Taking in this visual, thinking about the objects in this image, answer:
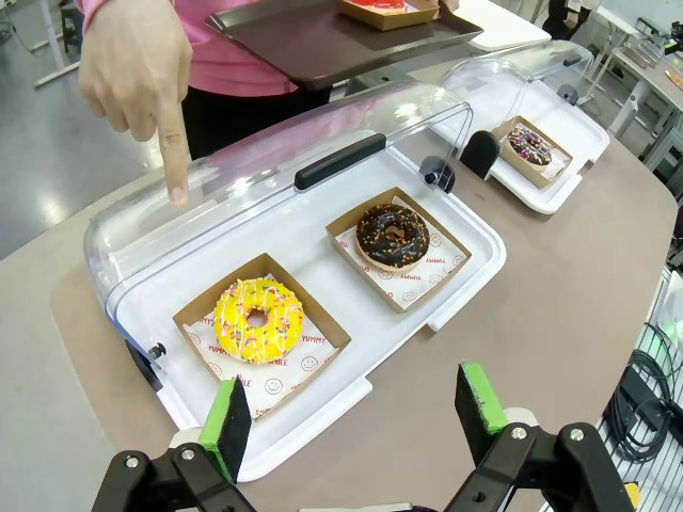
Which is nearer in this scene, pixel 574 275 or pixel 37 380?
pixel 37 380

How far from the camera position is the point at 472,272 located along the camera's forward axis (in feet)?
1.571

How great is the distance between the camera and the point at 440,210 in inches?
20.90

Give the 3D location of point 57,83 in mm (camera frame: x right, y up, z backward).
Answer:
(-2110, 1323, -2087)

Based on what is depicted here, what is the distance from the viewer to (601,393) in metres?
0.428

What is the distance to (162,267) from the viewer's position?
0.814 feet

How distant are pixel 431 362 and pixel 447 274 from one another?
110 millimetres

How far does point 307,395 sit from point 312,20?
0.520 meters

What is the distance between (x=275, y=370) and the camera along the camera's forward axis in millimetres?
394

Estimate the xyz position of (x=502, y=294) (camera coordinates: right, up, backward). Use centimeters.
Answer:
(21.7, -4.5, -49.0)

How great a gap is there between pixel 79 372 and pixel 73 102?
2482 mm

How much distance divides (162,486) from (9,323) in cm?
50.6

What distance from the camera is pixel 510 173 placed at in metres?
0.604

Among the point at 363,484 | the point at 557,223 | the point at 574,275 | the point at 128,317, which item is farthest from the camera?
the point at 557,223

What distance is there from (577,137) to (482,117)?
33.2cm

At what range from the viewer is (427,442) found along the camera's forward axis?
379 millimetres

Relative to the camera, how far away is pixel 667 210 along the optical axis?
2.241 feet

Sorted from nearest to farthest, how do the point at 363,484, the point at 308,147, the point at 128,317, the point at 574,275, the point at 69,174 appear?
the point at 308,147 → the point at 363,484 → the point at 128,317 → the point at 574,275 → the point at 69,174

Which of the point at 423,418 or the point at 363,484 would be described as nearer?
the point at 363,484

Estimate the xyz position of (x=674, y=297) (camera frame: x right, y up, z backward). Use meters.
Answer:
(0.837, -0.089, -0.703)

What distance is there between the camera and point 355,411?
1.277 ft

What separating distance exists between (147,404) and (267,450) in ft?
0.470

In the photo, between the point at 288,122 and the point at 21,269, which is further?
the point at 21,269
